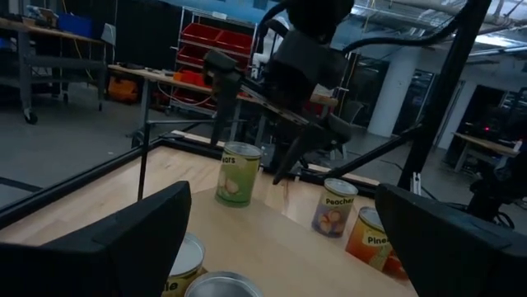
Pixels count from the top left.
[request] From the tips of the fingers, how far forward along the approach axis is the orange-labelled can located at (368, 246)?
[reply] Estimated 24.9 cm.
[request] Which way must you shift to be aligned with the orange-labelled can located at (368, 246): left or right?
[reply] right
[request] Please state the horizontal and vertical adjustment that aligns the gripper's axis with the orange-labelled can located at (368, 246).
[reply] Move the gripper 15.3 cm to the right and 23.0 cm down.
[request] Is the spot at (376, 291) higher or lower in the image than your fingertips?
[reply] The spot at (376, 291) is lower in the image.
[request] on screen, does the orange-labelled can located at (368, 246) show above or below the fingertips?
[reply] In the image, the orange-labelled can located at (368, 246) is below the fingertips.
